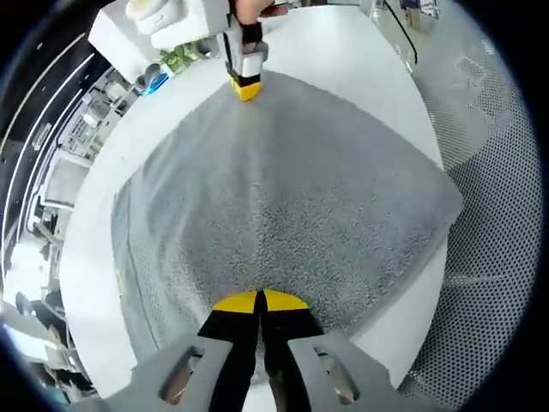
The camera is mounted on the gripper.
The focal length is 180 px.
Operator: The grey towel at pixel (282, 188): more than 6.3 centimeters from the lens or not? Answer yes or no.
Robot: Yes.
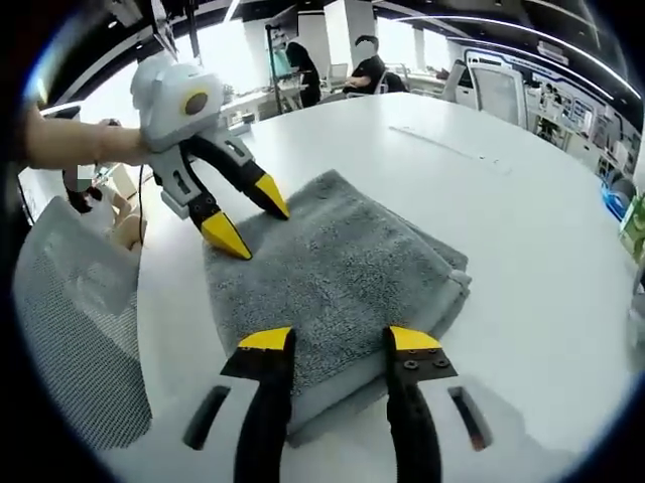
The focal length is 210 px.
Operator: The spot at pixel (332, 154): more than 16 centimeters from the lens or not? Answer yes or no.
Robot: Yes.
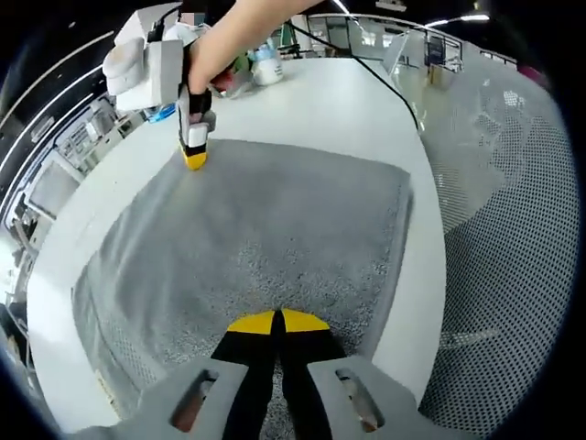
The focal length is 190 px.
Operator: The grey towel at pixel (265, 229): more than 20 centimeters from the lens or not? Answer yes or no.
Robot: No.
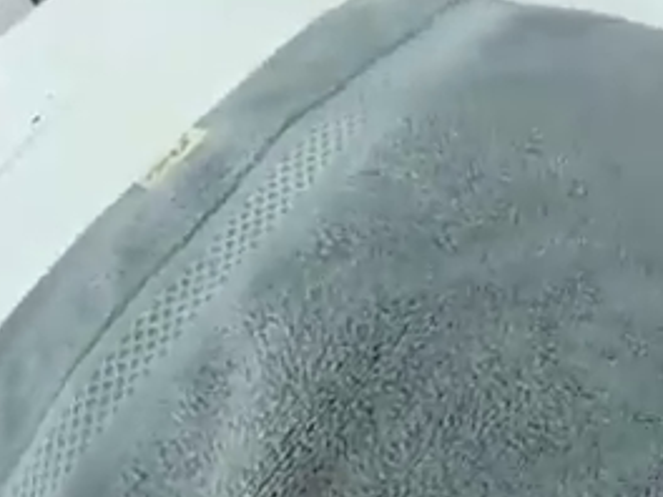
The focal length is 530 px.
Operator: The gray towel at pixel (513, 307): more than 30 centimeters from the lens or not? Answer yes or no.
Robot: No.
